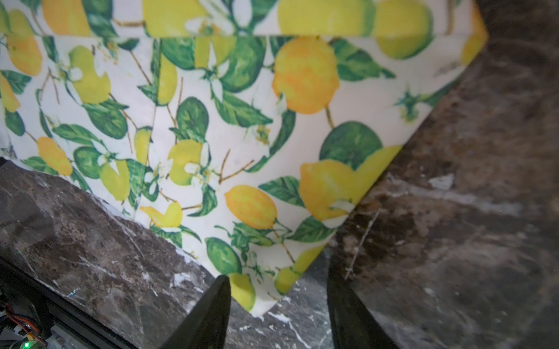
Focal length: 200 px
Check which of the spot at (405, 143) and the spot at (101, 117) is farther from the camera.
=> The spot at (101, 117) is more distant.
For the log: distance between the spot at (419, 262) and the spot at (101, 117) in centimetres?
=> Just about 16.6 cm.
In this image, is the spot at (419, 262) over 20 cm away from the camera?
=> no
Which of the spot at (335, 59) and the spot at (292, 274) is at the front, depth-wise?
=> The spot at (335, 59) sits closer.
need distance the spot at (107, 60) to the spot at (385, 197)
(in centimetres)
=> It's about 13.8 cm.
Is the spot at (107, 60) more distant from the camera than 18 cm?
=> no
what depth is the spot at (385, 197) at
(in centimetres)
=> Around 7.8 cm.
